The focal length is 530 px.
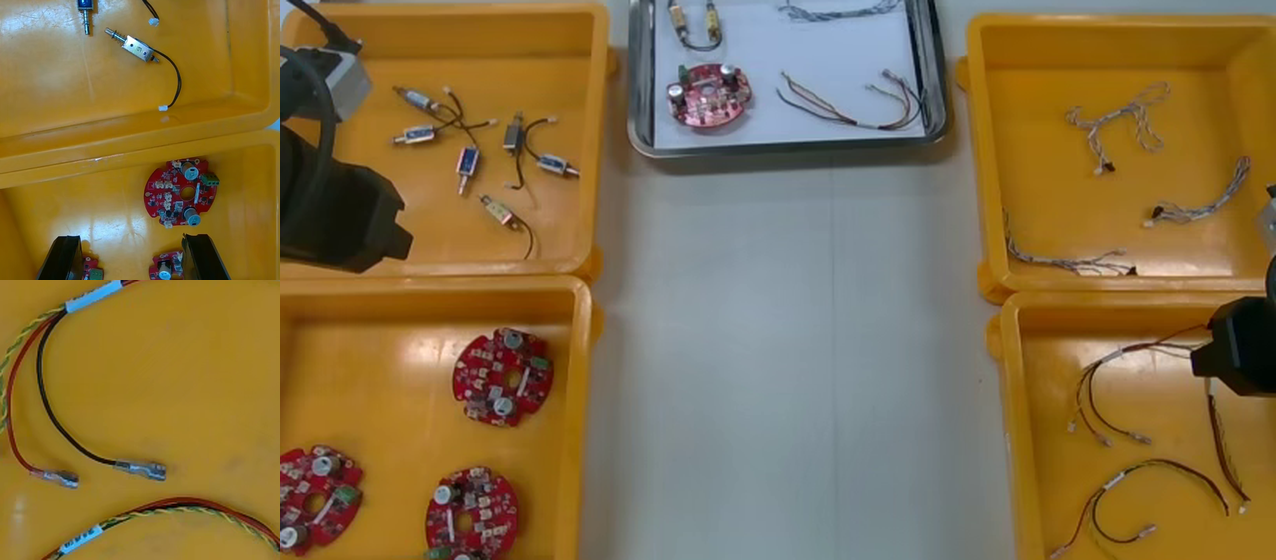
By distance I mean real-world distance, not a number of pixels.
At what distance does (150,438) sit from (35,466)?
0.170 ft

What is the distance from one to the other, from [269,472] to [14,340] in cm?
12.4

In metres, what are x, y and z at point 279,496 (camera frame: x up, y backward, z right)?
(-0.034, -0.245, 0.063)

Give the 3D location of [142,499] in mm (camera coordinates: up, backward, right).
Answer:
(-35, -249, 2)

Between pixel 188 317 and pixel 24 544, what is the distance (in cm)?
13.6

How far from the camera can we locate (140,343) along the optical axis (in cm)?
21.1

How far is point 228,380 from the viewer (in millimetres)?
217

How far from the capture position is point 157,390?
0.221 metres

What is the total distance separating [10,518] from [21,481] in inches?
0.88

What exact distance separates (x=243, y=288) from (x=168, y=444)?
2.98 inches

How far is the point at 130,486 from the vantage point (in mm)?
246

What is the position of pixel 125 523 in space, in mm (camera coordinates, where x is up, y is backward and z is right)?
(-47, -256, -6)

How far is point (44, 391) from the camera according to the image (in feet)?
0.735

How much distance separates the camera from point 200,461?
0.779 ft

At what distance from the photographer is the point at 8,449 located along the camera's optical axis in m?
0.239

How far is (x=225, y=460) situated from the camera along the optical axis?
9.31 inches

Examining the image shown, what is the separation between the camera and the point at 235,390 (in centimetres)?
21.9
